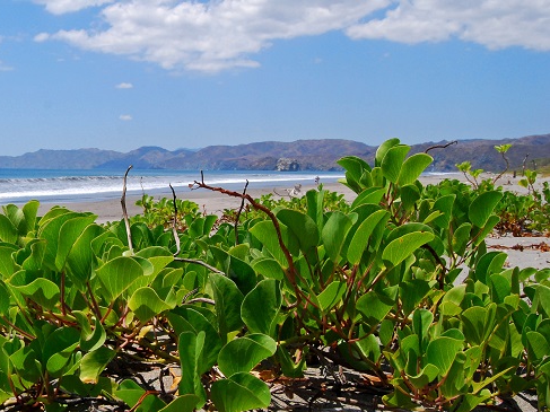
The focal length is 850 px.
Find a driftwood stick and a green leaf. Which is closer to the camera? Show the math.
Driftwood stick: at (125, 209), depth ≈ 120.2 cm
Green leaf: at (192, 365), depth ≈ 87.3 cm
Comparison: 87.3 < 120.2
Answer: green leaf
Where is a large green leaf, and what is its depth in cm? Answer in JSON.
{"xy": [245, 353], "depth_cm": 87.7}
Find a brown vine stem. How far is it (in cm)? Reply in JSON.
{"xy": [276, 225], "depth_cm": 96.9}
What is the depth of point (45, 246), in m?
1.003
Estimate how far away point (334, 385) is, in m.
1.146
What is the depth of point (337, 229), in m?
1.007
